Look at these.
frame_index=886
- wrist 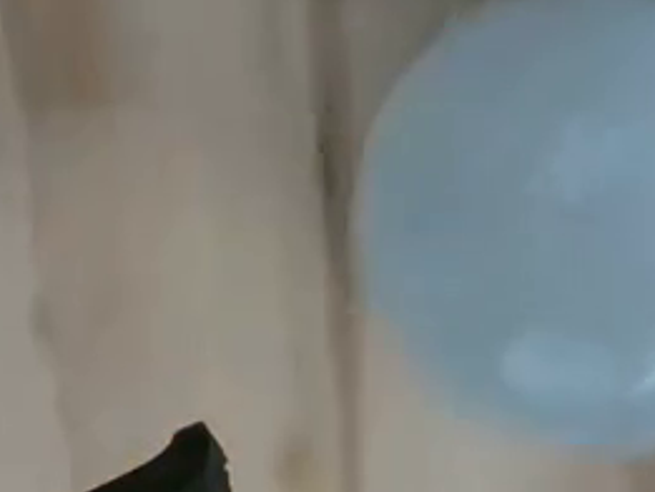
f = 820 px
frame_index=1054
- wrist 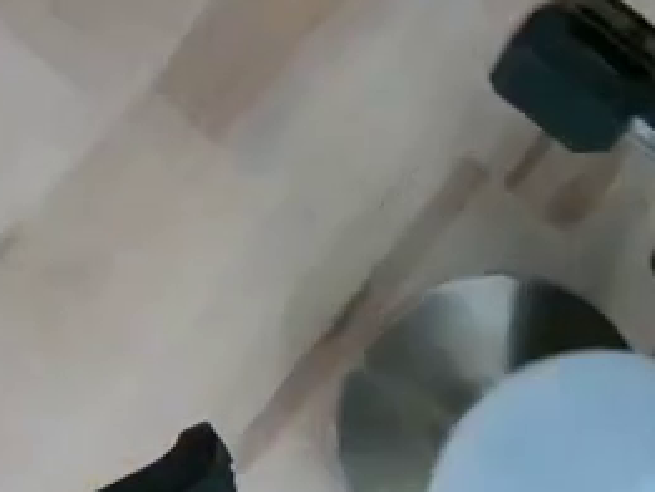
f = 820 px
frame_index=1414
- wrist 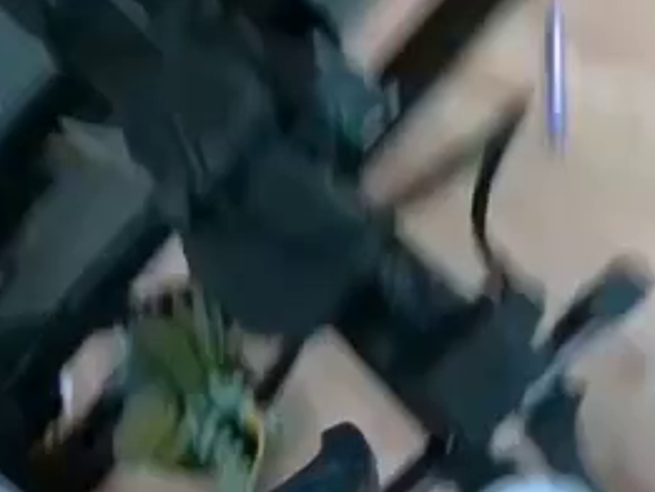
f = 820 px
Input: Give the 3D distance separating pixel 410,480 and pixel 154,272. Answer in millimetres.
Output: 480 millimeters.
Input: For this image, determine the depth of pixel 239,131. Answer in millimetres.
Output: 307 millimeters.
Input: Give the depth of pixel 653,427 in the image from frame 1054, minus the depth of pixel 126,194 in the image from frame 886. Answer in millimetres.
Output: -122 millimeters.
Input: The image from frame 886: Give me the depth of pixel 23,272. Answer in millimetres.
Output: 269 millimeters.
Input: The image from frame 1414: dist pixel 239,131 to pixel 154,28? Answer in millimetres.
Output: 66 millimeters.
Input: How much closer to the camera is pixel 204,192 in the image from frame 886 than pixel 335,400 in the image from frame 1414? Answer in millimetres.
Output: 326 millimeters.
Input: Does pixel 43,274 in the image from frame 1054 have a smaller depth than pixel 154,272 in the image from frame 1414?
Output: Yes.
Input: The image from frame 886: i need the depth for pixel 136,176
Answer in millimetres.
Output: 258 millimeters.
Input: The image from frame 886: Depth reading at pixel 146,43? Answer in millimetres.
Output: 253 millimeters.
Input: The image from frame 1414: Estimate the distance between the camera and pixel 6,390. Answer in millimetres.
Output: 722 millimeters.
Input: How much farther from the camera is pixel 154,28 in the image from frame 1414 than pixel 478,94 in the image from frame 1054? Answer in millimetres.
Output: 76 millimeters.
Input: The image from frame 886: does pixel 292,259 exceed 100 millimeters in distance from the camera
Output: Yes.
